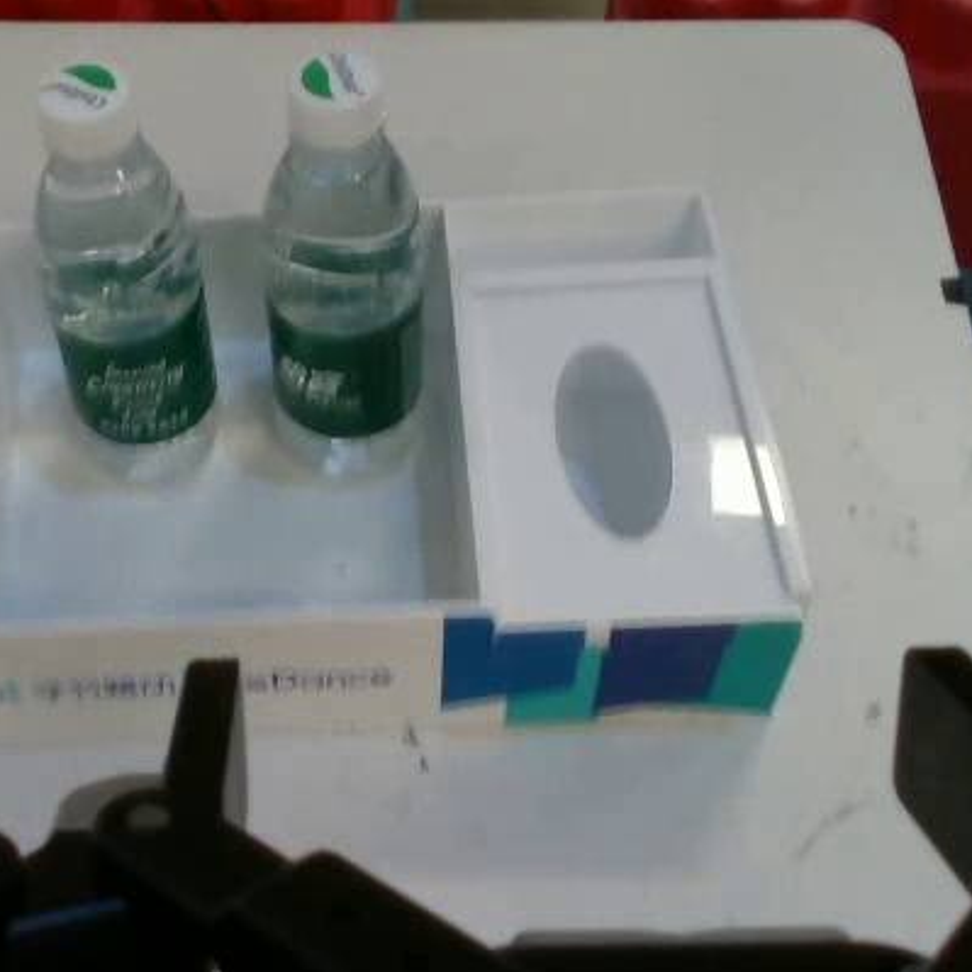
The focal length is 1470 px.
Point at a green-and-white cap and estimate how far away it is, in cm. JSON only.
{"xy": [88, 120], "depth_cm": 48.4}
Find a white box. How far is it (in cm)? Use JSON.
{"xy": [456, 583], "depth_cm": 56.2}
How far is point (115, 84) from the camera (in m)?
0.492
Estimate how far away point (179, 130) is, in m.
0.767
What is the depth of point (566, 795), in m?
0.534
